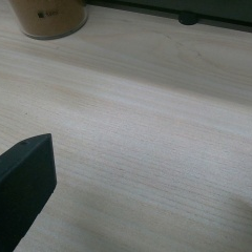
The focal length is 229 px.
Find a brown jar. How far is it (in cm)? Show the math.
Pixel: (47, 18)
Endpoints: (18, 19), (86, 19)
Apparent span = 86 - 18 = 68 px
True span ≈ 7.0 cm
Depth = focal length × true span / apparent span = 229 × 7.0 / 68 = 23.6 cm
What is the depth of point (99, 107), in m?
0.187
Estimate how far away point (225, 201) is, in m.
0.138
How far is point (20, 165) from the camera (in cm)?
6.8
